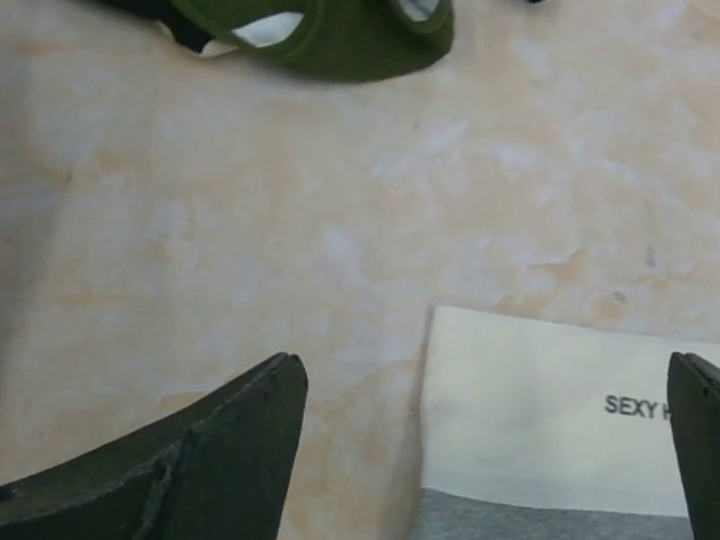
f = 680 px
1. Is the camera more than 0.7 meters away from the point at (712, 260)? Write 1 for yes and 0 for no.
0
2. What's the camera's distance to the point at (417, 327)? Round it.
0.27 meters.
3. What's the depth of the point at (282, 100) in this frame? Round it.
0.30 meters.
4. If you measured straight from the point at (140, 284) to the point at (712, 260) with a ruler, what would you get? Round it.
0.24 meters.
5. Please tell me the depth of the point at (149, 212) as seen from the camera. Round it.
0.28 meters.
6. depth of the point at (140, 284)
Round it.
0.27 meters.
